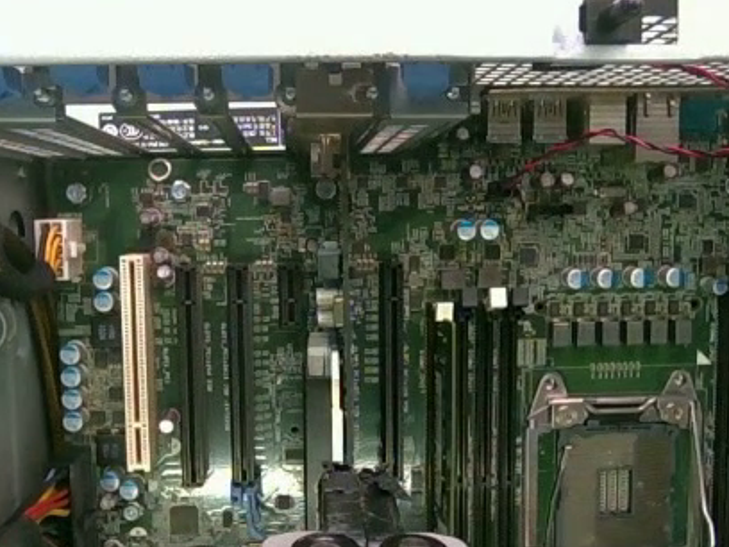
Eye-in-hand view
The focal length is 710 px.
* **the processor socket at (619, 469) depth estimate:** 12.0 inches
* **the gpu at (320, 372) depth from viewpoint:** 8.7 inches
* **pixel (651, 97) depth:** 10.4 inches
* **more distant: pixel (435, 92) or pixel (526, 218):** Pixel (526, 218)
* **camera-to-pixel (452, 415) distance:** 11.6 inches
